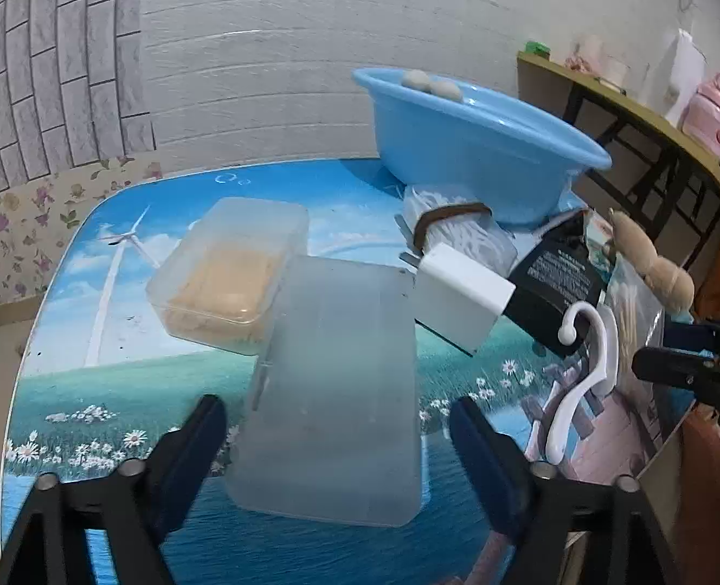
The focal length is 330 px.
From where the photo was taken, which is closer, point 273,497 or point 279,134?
point 273,497

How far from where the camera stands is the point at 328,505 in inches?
3.32

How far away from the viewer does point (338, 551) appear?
0.091 m

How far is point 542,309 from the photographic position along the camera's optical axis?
0.166 metres

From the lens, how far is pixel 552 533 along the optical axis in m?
0.046

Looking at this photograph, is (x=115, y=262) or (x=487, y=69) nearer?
(x=115, y=262)

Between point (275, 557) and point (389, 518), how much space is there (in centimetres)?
4.4

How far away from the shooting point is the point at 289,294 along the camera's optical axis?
139 millimetres

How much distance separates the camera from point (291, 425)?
9.8cm

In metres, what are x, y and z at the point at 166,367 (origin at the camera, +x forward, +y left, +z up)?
(0.134, 0.090, -0.035)

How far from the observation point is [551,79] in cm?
71.4

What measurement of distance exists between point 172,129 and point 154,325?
0.624 metres

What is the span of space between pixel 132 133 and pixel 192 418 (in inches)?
28.74

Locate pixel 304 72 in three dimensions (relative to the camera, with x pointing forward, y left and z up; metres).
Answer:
(0.581, 0.105, 0.463)

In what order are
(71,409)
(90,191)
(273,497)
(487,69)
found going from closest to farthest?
(273,497) < (71,409) < (90,191) < (487,69)

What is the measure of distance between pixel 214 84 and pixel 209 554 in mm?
729

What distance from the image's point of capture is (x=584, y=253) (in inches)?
8.87

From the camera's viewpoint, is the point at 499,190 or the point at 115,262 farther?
the point at 499,190

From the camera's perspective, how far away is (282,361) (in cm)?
11.4

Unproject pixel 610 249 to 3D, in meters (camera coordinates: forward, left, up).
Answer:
(0.251, -0.241, 0.044)

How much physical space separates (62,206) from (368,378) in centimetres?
88.4

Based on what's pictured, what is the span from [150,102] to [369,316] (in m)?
0.694

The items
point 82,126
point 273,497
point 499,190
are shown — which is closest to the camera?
point 273,497
